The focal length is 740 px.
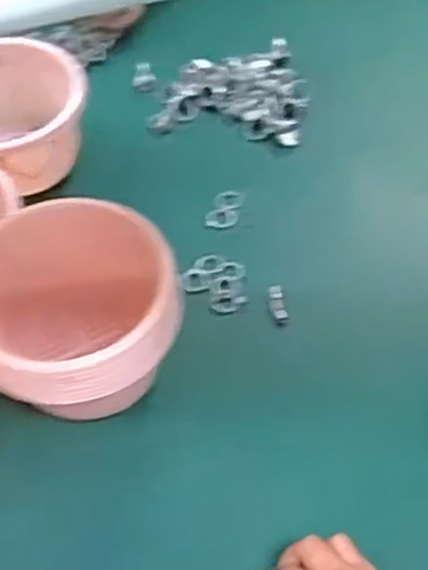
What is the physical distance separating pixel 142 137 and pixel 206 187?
0.088m

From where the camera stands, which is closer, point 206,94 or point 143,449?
point 143,449

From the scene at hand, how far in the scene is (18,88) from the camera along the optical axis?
76.7 cm

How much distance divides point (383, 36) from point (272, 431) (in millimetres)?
587

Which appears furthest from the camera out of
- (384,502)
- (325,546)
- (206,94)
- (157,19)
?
(157,19)

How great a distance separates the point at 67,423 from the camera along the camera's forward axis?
585 mm

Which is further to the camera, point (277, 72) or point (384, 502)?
point (277, 72)

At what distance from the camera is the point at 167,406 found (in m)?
0.587

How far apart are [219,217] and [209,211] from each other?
16 mm

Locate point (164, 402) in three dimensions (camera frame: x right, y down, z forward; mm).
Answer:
(-39, 95, 589)

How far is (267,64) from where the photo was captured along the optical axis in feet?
2.692

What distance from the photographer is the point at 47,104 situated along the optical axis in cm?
77.7

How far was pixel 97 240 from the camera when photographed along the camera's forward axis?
56.0 centimetres

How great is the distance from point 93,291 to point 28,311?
5.3 cm

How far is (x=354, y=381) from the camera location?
0.591 metres

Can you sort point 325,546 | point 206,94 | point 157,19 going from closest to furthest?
point 325,546 < point 206,94 < point 157,19

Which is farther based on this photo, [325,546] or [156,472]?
[156,472]

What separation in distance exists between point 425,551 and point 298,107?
0.464 meters

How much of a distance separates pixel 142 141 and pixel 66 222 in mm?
235

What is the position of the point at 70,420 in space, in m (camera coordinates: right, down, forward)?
(-0.112, 0.106, 0.579)

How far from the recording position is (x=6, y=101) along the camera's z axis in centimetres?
76.8

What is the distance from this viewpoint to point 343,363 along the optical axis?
60.9cm

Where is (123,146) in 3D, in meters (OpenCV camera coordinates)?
(-0.088, -0.134, 0.760)
